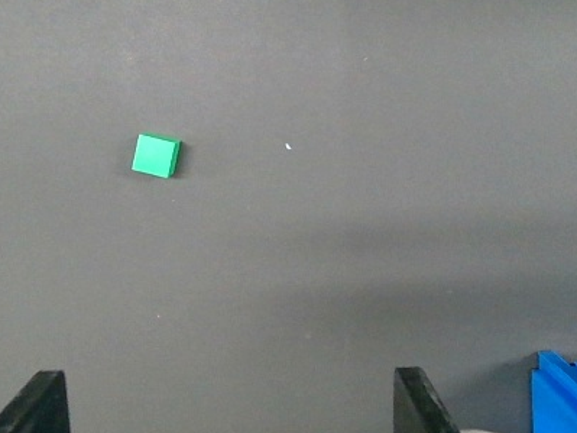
How far should the hand move laterally to line up with the green cube (centimeters)? Return JSON. Count right as positive. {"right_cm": -9.8}
Estimate how much forward motion is left before the fingertips draw level with the green cube. In centimeters, please. Return JSON. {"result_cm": 38.2}
Seen from my wrist camera, is the green cube above or below my line, and how far (centimeters)? Return JSON. Count up as positive. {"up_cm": 7.0}
